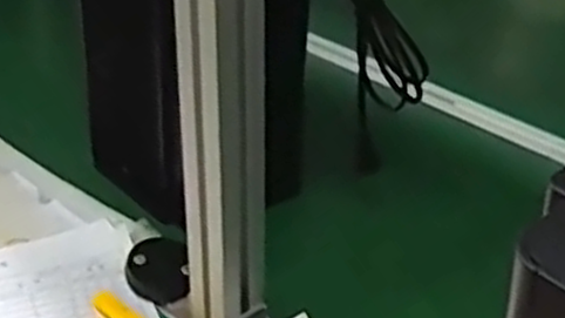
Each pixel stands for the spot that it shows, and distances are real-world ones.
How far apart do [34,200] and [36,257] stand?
0.304 feet

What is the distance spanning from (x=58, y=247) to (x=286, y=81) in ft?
0.821

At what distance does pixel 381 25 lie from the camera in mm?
775

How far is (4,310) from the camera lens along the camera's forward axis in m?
0.708

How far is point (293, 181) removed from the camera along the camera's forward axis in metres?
0.876

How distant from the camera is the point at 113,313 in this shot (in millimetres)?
706

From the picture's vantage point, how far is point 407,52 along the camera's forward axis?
0.791 metres

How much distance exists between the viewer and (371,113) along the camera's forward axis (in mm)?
813

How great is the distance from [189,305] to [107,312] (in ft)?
0.212

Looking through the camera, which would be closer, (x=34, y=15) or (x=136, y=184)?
(x=136, y=184)

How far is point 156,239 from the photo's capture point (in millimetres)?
763

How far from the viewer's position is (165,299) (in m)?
0.733

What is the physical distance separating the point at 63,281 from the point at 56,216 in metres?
0.098

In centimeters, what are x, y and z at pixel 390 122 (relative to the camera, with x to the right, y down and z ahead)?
(9.7, -3.2, 82.4)

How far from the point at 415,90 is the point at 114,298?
1.016 ft

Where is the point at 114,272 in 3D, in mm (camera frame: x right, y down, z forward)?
(-137, 92, 740)

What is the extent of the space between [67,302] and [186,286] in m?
0.095

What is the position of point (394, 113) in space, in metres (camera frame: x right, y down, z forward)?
(0.099, -0.040, 0.817)

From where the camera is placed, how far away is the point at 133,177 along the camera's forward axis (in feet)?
2.804

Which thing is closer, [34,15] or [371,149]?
[371,149]
